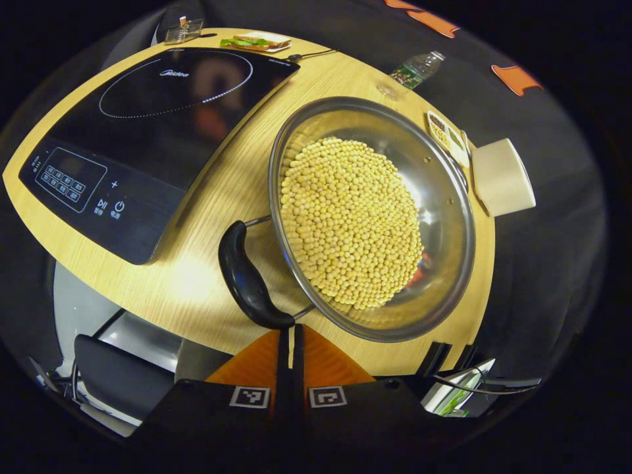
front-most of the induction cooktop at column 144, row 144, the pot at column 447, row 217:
induction cooktop
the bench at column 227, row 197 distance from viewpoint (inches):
6.6
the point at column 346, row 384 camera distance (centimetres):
7.0
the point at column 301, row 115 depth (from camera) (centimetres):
14.6
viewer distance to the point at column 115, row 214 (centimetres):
8.8
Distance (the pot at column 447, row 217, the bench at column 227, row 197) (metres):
0.252
